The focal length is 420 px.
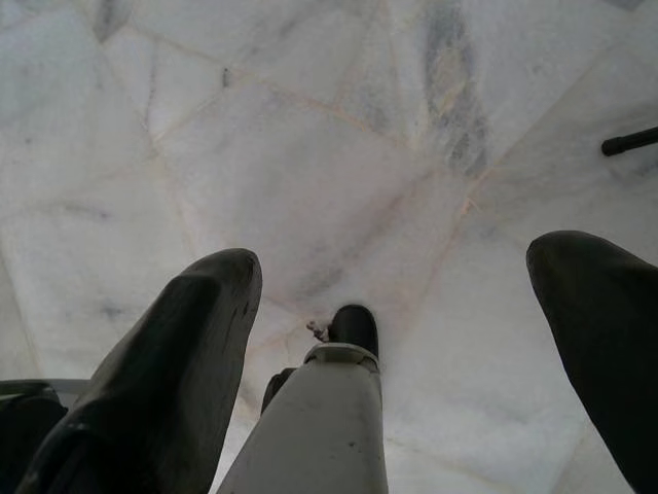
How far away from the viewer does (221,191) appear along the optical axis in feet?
2.138

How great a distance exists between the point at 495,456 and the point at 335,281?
34.9cm

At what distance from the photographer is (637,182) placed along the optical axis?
59.0 centimetres

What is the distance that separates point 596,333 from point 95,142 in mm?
752

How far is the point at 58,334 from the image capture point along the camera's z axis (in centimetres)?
68.0

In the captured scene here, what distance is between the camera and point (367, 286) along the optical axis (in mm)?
626

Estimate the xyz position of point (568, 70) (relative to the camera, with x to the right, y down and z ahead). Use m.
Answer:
(0.348, -0.246, 0.602)

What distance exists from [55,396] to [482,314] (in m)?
0.527

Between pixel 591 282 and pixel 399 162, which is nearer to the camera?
pixel 591 282

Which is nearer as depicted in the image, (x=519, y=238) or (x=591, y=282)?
(x=591, y=282)

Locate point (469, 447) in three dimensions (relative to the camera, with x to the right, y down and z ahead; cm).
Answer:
(21.0, 30.6, 61.6)

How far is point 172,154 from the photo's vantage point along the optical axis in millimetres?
659

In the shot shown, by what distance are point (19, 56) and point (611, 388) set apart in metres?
0.891

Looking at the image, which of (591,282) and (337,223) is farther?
(337,223)

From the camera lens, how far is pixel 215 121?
0.652 meters

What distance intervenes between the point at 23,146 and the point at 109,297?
288 millimetres

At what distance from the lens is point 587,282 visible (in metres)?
0.079

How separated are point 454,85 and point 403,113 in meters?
0.085

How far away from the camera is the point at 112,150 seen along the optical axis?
669 mm

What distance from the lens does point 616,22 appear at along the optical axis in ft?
1.955

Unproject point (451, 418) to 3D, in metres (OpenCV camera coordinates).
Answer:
(0.184, 0.263, 0.617)
